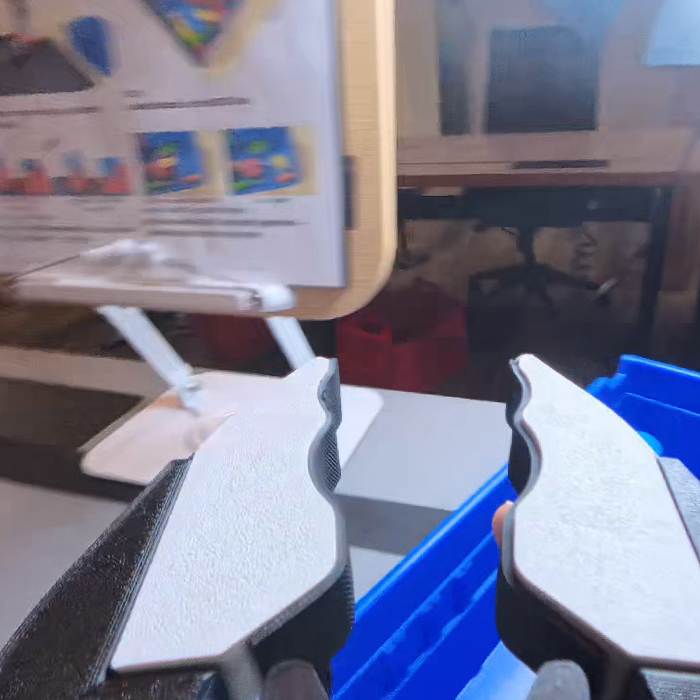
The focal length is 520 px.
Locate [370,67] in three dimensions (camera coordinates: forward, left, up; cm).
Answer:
(29.1, -1.5, 14.7)

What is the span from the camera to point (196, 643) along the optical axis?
0.064m

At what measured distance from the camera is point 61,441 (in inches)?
20.34

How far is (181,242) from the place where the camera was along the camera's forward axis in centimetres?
35.9

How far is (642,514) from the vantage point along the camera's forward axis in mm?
73

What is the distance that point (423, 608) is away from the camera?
0.679 feet

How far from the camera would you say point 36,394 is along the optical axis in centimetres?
61.1

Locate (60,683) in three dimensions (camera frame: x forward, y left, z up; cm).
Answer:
(6.2, 3.2, -3.9)

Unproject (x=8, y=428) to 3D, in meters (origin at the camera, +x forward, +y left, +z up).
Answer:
(0.552, 0.318, -0.081)

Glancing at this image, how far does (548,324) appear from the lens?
217.0 cm

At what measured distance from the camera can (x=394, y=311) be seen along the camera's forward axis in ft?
6.265

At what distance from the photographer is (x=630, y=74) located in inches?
83.92
